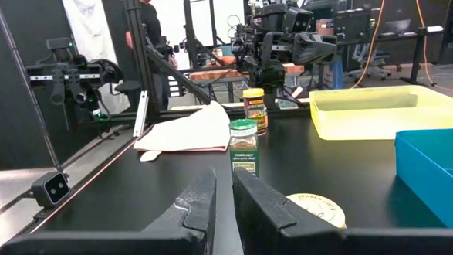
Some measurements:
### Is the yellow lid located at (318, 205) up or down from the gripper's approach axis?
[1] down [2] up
1

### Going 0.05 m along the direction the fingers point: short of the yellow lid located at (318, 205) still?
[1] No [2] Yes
2

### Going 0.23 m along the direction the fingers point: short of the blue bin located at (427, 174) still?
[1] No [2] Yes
1

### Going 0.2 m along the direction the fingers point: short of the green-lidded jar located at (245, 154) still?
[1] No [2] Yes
2

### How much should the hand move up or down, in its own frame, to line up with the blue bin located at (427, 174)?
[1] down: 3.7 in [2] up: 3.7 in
1

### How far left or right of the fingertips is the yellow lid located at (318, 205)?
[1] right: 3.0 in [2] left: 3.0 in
1

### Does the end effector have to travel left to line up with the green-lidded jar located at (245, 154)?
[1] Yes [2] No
2

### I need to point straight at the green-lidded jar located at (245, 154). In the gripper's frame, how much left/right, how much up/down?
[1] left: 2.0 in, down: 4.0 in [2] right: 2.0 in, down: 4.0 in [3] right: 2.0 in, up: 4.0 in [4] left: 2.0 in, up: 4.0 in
2

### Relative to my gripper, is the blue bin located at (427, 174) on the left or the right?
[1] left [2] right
2

